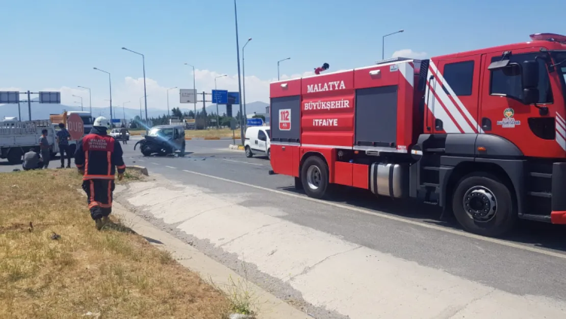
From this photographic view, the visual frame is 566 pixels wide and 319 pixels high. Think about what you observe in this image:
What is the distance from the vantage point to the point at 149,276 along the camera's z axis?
211 inches

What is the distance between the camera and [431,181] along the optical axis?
8.38 m

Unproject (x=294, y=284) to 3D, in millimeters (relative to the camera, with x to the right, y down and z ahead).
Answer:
(144, 1500, 5805)

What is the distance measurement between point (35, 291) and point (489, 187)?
245 inches

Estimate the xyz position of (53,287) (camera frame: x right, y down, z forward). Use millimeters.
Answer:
(-2326, 1291, 4875)

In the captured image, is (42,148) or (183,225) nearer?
(183,225)

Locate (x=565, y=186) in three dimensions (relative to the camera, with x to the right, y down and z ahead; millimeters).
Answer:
(3808, 364, 6484)

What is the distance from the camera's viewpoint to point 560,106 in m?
6.64

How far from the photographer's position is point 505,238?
7.36m

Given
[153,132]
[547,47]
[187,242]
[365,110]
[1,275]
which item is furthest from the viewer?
[153,132]

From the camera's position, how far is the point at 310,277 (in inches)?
230

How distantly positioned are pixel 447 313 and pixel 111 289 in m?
3.30

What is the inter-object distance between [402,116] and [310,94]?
123 inches

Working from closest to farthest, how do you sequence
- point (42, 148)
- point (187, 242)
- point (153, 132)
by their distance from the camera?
point (187, 242) < point (42, 148) < point (153, 132)

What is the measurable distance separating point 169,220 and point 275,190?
377 centimetres

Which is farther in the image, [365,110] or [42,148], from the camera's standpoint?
[42,148]

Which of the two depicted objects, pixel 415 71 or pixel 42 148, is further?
pixel 42 148

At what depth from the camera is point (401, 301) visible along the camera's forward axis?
493 cm

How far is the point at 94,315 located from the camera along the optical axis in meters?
4.21

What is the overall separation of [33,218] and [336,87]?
647 cm

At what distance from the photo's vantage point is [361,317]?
4.80 m

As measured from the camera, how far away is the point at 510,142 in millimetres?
7133

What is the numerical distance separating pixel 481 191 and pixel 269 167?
43.5ft
